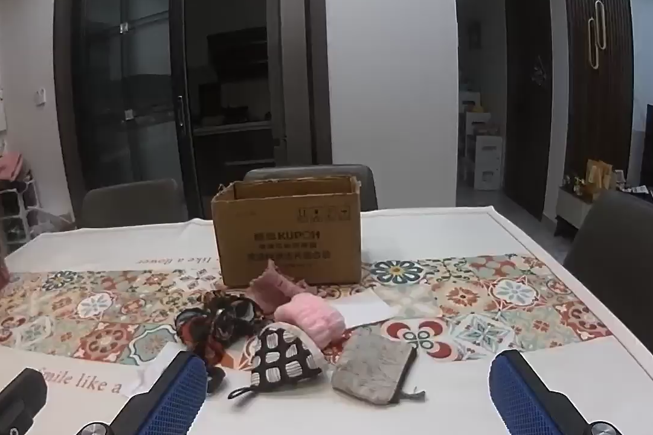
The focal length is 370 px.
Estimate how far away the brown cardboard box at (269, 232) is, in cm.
57.7
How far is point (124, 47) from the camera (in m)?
1.510
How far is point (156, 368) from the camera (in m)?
0.398
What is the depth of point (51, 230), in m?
1.637
